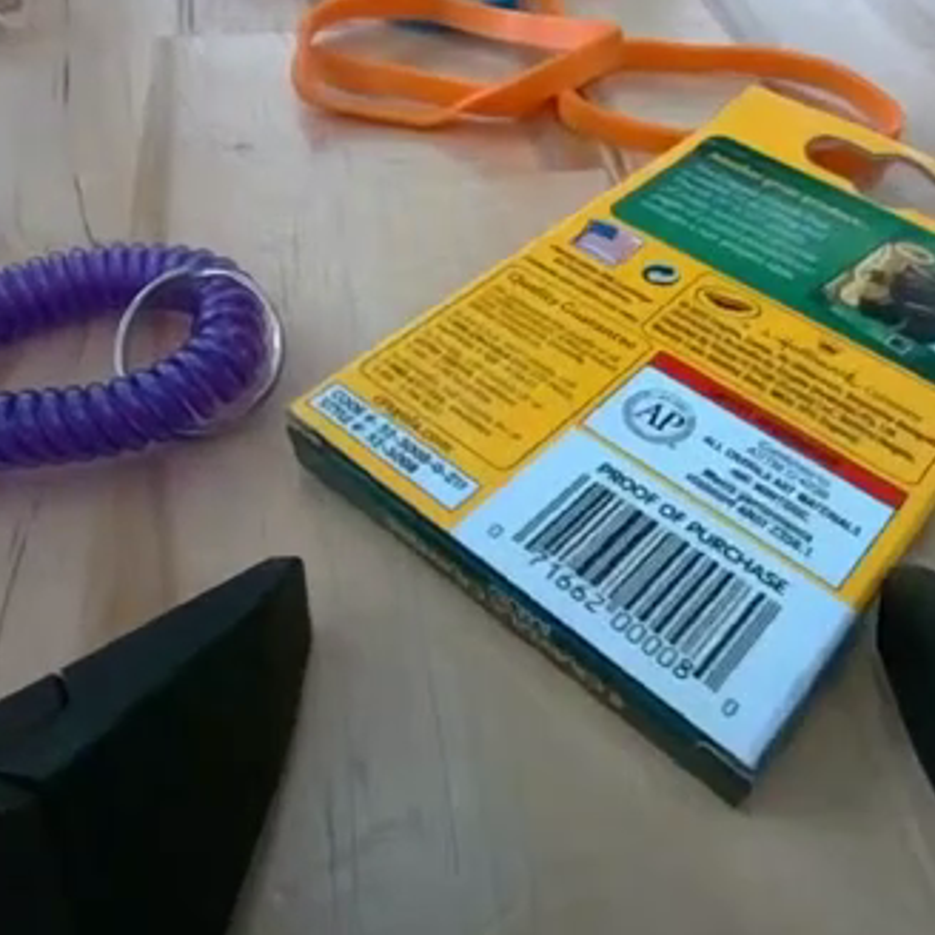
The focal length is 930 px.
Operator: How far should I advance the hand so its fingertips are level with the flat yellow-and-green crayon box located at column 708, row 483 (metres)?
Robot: The gripper's remaining advance to be level with the flat yellow-and-green crayon box located at column 708, row 483 is 0.012 metres.
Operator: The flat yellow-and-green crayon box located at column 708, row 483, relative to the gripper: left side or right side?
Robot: With respect to the fingers, the flat yellow-and-green crayon box located at column 708, row 483 is located on the right.
